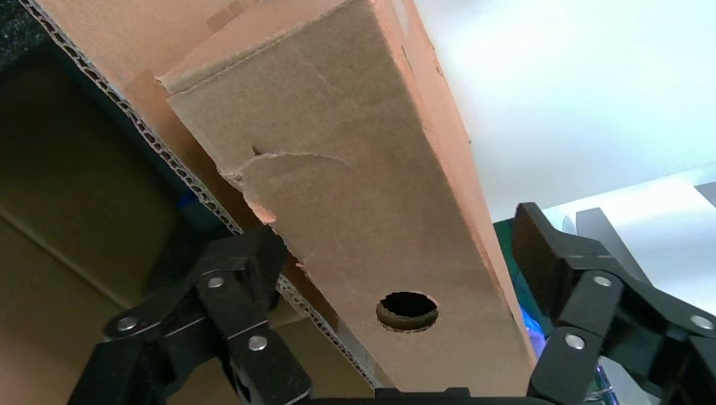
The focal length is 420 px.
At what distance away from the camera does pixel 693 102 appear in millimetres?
369

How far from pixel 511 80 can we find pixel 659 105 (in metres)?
0.14

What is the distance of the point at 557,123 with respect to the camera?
1.271ft

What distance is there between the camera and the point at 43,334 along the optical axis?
347 mm

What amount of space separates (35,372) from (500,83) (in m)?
0.44

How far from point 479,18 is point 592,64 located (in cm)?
10.9

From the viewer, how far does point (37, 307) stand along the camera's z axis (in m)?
0.35

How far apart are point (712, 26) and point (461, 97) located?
20.0cm

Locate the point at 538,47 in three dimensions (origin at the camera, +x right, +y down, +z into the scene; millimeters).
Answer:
(148, -127, 339)

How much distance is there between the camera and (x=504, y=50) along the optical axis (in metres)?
0.34

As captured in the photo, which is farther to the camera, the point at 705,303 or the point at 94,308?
the point at 705,303

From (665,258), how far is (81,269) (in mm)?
936

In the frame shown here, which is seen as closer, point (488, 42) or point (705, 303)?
point (488, 42)

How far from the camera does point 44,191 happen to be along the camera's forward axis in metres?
0.39

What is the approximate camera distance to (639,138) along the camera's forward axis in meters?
0.40

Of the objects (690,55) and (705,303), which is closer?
(690,55)

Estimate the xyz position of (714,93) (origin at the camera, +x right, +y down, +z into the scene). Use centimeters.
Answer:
(31.6, -9.7, 36.2)

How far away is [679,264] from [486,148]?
0.63 m

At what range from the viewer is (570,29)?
0.33 meters

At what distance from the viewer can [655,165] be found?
0.42 m

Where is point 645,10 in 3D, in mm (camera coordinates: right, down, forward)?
(223, -149, 317)
